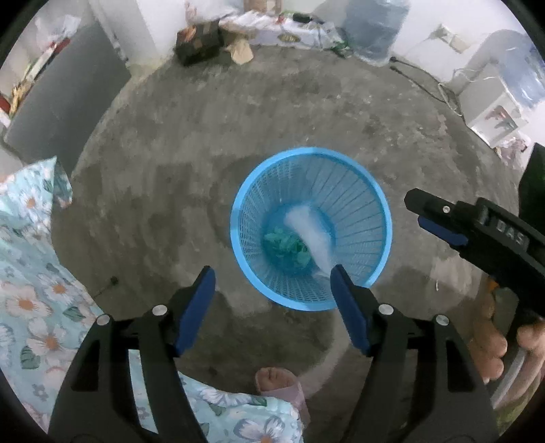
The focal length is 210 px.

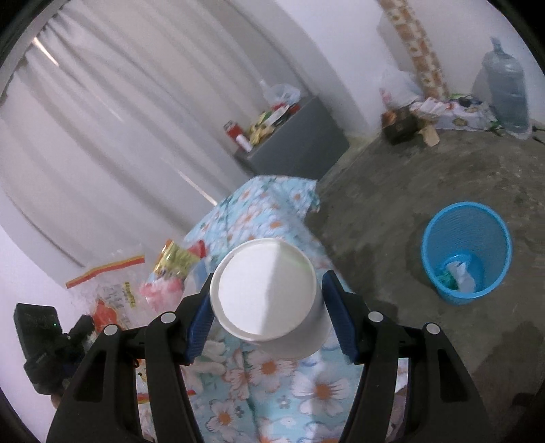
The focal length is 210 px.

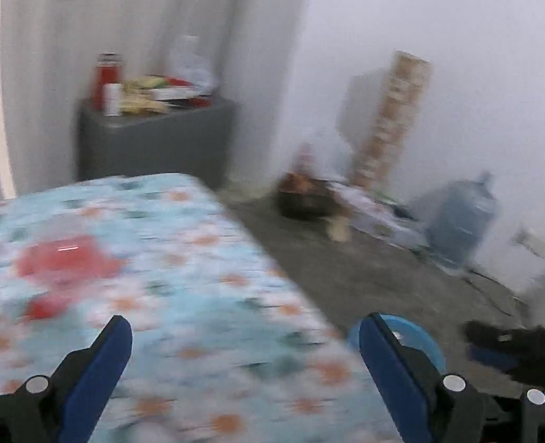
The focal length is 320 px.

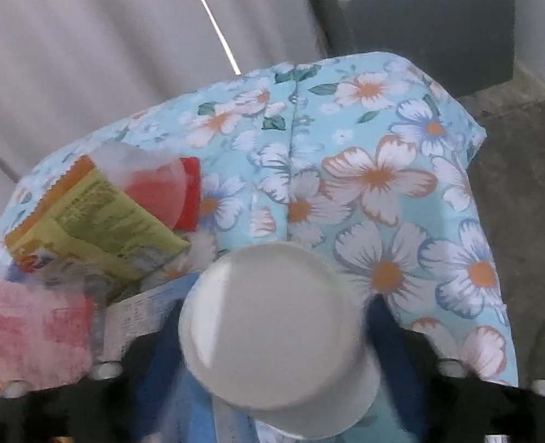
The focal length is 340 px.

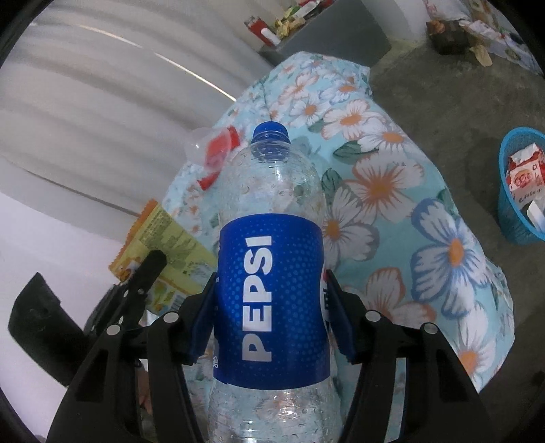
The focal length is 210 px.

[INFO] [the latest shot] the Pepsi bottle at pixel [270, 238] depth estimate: 3.7 inches
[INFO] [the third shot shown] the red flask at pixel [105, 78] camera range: 34.3 inches
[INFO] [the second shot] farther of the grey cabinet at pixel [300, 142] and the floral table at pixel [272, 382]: the grey cabinet
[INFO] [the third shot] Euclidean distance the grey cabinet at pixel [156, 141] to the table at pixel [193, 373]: 34.5 inches
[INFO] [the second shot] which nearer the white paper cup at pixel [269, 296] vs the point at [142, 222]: the white paper cup at pixel [269, 296]
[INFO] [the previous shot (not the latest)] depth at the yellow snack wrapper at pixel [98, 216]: 6.3 inches
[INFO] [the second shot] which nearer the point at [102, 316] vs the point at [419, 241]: the point at [102, 316]
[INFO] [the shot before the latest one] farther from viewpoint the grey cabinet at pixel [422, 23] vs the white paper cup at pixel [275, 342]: the grey cabinet
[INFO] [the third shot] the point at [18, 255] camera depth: 11.4 inches
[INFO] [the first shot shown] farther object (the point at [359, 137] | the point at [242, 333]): the point at [359, 137]
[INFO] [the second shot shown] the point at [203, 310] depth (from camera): 3.4 inches
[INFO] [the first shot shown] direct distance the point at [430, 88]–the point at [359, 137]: 25.3 inches
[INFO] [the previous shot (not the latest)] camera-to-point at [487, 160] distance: 29.0 inches
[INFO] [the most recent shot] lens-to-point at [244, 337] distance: 3.1 inches
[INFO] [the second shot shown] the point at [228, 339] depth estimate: 10.6 inches
